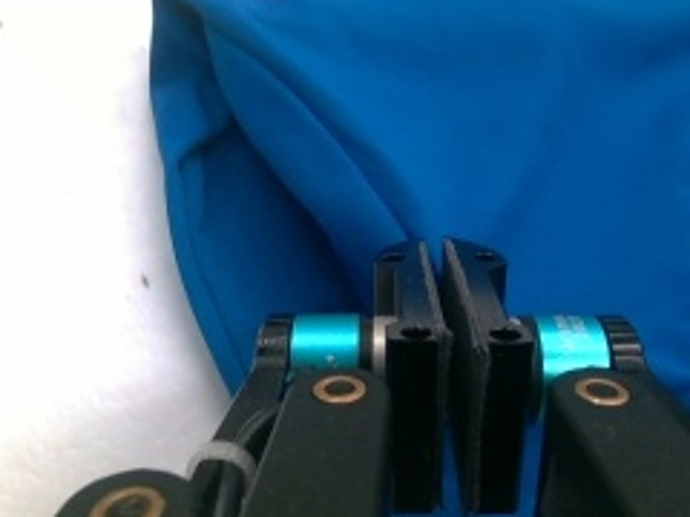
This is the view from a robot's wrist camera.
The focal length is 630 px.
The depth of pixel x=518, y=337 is 81 millimeters.
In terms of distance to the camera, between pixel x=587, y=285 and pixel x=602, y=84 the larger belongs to pixel x=602, y=84.
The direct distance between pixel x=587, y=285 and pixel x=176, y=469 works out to 91 millimeters.
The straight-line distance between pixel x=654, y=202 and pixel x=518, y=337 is 90 millimeters.
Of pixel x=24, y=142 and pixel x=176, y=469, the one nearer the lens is pixel x=176, y=469.
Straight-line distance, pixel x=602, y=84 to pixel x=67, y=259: 142 millimeters.
